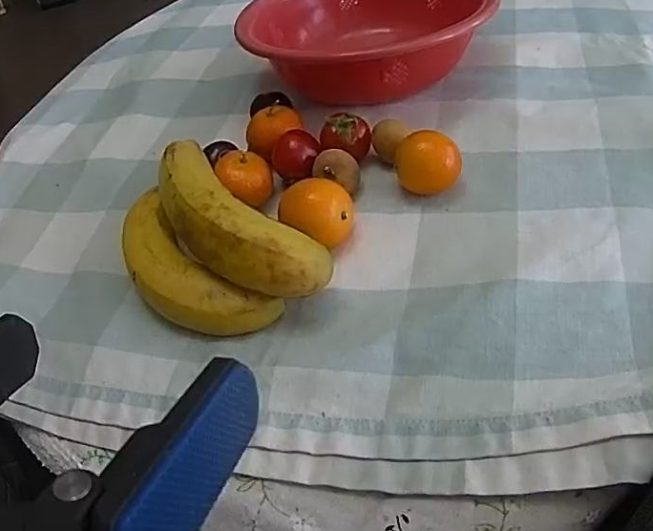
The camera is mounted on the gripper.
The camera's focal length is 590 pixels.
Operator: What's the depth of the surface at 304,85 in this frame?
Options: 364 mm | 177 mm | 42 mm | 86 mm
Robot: 364 mm
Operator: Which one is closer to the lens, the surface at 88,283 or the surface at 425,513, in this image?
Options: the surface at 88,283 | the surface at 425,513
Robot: the surface at 425,513
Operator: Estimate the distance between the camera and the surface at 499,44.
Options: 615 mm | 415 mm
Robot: 415 mm
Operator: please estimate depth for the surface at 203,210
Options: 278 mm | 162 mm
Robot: 278 mm
